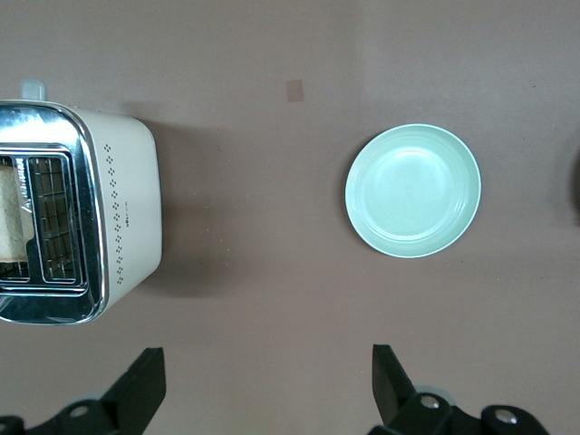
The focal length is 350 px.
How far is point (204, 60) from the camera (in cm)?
50.7
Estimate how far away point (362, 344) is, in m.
0.592
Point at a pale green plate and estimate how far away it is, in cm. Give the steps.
Position in the image: (413, 181)
Edge pixels: (345, 191), (480, 191)
Apparent span = 480 − 345 = 135 px
True span ≈ 20.0 cm
Distance = focal length × true span / apparent span = 350 × 20.0 / 135 = 51.9 cm
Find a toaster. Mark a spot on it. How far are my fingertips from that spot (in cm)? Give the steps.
Where the fingertips would meet: pixel (270, 354), depth ≈ 16.4 cm
Toaster: pixel (82, 197), depth ≈ 36.7 cm
Forward = object depth − fingertip depth = 36.7 − 16.4 = 20.3 cm
Right of the fingertips ≈ -21.2 cm
Down from the fingertips ≈ -8.8 cm
Distance = √(forward² + right² + down²) = √(20.3² + (-21.2)² + (-8.8)²) = 30.6 cm
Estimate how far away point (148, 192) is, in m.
0.489
